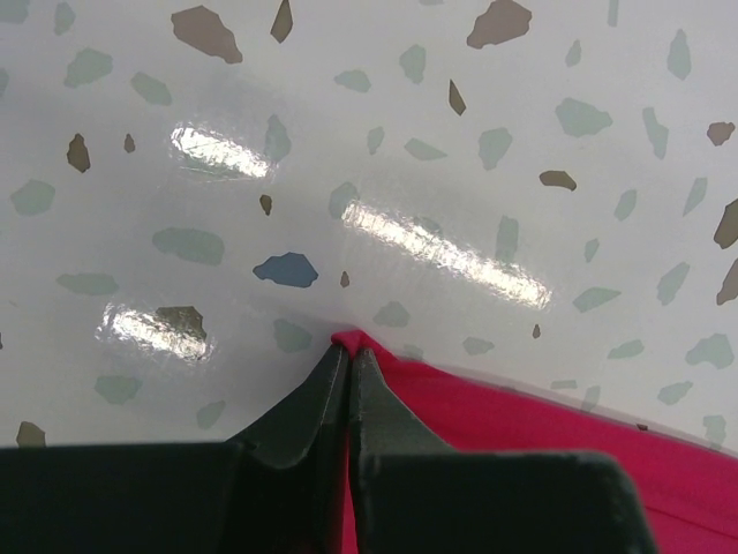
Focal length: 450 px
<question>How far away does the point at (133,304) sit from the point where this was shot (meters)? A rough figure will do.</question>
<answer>Around 0.14 meters</answer>
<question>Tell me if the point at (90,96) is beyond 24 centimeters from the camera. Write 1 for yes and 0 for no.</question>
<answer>0</answer>
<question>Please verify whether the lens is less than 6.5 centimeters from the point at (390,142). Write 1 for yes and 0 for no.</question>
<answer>0</answer>
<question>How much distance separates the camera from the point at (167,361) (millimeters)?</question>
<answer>Around 143 millimeters</answer>
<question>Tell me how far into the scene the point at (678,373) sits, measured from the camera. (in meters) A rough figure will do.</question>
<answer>Around 0.18 meters</answer>
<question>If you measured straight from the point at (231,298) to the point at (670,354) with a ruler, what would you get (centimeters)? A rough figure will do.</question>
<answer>Around 17 centimeters</answer>
